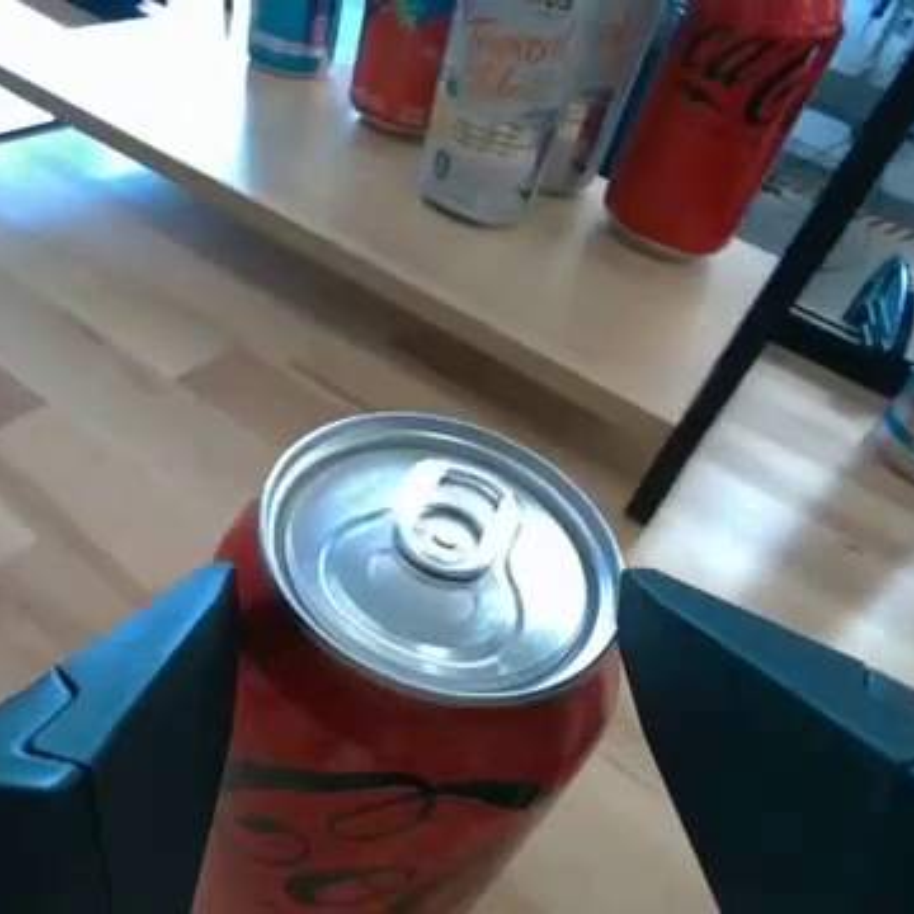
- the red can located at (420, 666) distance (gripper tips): 0.6 inches.
